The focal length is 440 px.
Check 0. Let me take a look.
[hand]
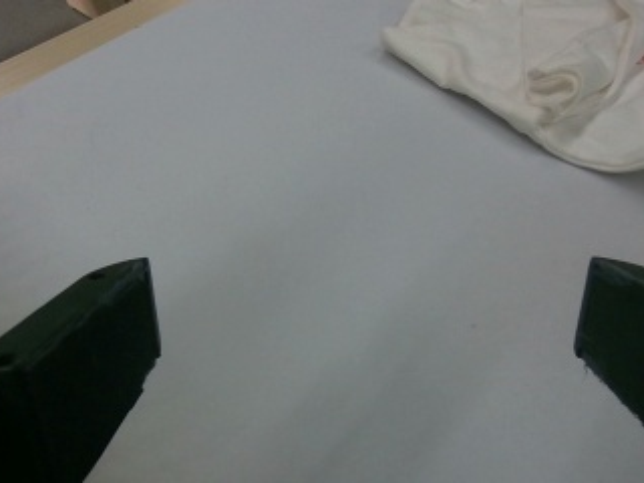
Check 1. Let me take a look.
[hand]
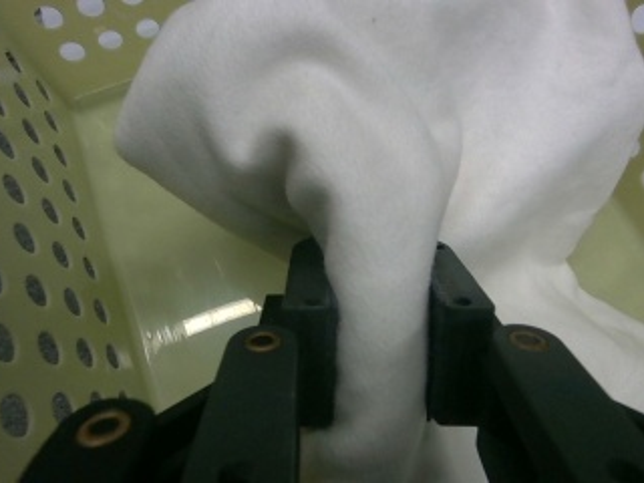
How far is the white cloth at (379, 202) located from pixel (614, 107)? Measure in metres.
about 0.080 m

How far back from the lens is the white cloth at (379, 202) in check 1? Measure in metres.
about 0.078 m

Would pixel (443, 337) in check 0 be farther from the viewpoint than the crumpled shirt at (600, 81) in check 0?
no

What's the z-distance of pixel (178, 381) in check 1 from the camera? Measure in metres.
about 0.149 m

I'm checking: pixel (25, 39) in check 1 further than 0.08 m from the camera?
yes

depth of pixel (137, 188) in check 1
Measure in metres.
about 0.173 m

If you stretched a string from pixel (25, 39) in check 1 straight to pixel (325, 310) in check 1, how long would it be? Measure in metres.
about 0.158 m

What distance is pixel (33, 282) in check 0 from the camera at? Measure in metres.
about 0.226 m

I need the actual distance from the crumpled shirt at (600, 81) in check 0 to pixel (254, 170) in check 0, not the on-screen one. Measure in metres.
about 0.228 m

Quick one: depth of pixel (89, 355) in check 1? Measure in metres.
about 0.120 m

